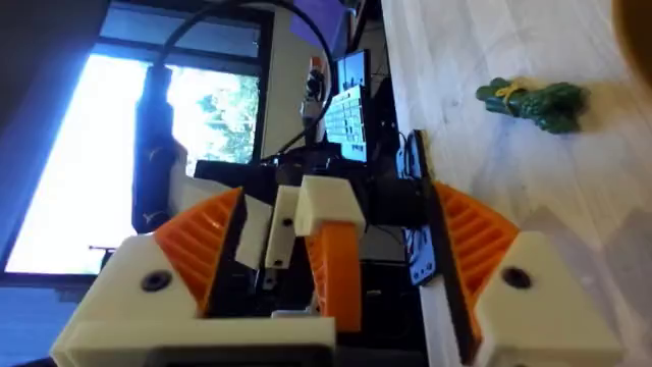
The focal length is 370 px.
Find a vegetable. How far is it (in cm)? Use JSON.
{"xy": [530, 102], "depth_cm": 25.7}
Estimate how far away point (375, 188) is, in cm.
44.5
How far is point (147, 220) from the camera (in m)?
0.317
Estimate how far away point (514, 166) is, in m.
0.309
